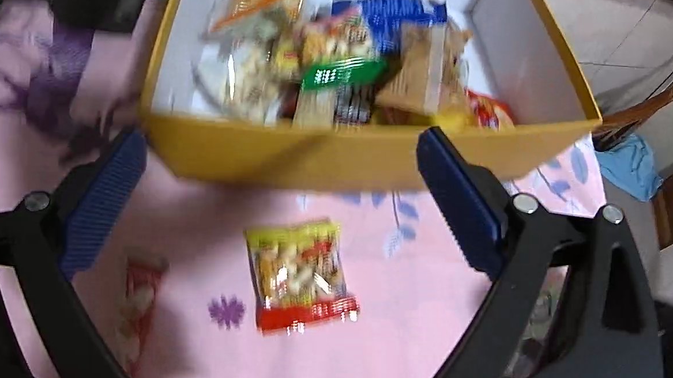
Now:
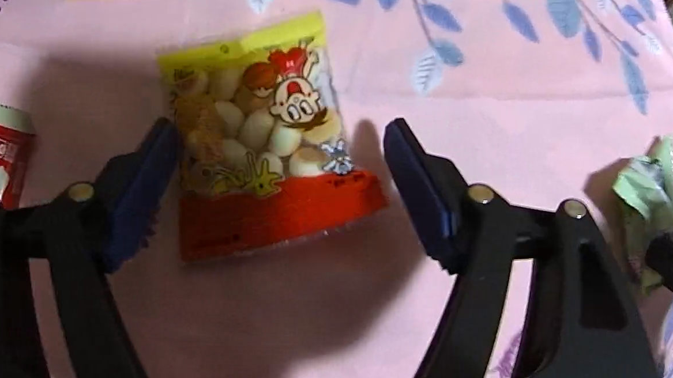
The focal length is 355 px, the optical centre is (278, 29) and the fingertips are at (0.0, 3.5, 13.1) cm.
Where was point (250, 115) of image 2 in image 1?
[301, 269]
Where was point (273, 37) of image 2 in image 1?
[314, 230]
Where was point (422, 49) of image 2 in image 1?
[392, 230]
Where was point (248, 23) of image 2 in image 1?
[298, 215]
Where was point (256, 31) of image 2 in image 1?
[304, 224]
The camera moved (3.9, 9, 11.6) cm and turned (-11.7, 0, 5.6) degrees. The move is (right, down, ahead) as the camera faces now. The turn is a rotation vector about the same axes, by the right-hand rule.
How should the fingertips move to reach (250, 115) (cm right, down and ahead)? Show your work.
Same point in image 1: (301, 269)
Lens distortion: too large to triangulate
Depth ≈ 11.9 cm
Right of the camera = (x - centre x) · depth / focal length = (250 - 278) · 11.9 / 355 = -0.9 cm
Down from the camera = (y - centre y) · depth / focal length = (115 - 29) · 11.9 / 355 = 2.9 cm
From the fingertips = (right, down, depth) - fingertips = (-0.9, 2.9, 11.9) - (0.0, 3.5, 13.1) = (-0.9, -0.6, -1.2) cm
Between the fingers? yes
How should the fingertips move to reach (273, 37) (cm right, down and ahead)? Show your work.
Same point in image 1: (314, 230)
Lens distortion: too large to triangulate
Depth ≈ 13.6 cm
Right of the camera = (x - centre x) · depth / focal length = (273 - 278) · 13.6 / 355 = -0.2 cm
Down from the camera = (y - centre y) · depth / focal length = (37 - 29) · 13.6 / 355 = 0.3 cm
From the fingertips = (right, down, depth) - fingertips = (-0.2, 0.3, 13.6) - (0.0, 3.5, 13.1) = (-0.2, -3.2, 0.5) cm
Between the fingers? no
